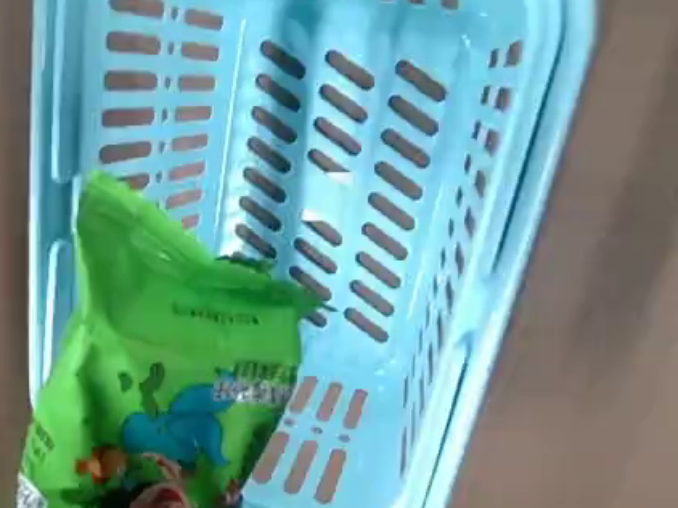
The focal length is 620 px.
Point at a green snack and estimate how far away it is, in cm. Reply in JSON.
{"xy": [166, 394], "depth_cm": 12.9}
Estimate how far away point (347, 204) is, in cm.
44.1
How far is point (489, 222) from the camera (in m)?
0.259
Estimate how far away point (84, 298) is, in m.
0.126
